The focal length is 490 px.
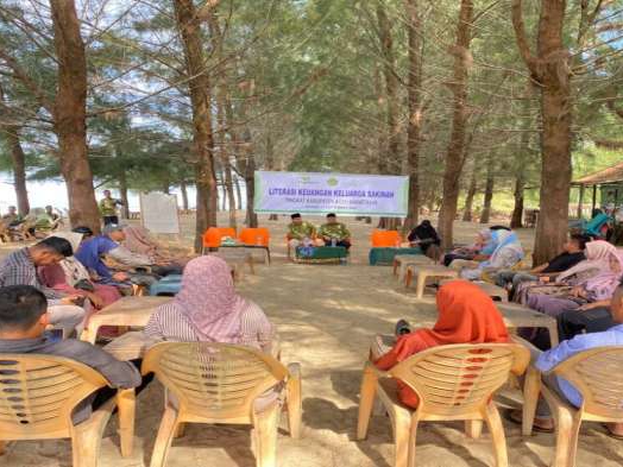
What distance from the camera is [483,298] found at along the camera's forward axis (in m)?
2.29

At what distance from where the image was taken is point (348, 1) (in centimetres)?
845

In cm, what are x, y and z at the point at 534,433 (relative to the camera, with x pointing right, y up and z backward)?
(129, -116, -278)

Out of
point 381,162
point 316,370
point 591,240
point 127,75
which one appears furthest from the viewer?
point 381,162

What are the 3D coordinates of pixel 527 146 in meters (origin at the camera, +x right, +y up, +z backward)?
(7.52, 3.03, -16.71)

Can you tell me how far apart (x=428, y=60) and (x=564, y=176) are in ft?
15.1

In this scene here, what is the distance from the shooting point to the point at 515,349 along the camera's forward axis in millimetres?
2124

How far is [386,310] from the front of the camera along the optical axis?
5.80 m

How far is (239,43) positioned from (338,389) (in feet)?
20.0

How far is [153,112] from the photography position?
8.25m

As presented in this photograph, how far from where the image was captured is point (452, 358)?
211cm

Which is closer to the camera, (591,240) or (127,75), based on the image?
(591,240)

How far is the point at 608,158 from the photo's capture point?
31.8 m

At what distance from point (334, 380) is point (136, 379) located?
5.66ft

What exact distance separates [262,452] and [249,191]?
615 inches

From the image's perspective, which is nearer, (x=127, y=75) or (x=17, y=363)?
(x=17, y=363)

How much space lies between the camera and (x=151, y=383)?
3573 mm

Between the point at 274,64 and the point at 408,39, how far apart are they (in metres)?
3.93

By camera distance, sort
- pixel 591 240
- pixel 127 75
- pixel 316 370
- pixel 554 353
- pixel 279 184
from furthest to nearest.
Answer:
pixel 279 184 > pixel 127 75 > pixel 591 240 > pixel 316 370 > pixel 554 353

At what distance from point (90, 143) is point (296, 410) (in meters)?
17.3

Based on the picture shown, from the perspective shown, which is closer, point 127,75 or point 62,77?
point 62,77

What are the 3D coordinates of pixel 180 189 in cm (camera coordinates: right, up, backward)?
(-977, 330, -3730)

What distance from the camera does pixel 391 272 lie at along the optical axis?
28.1ft
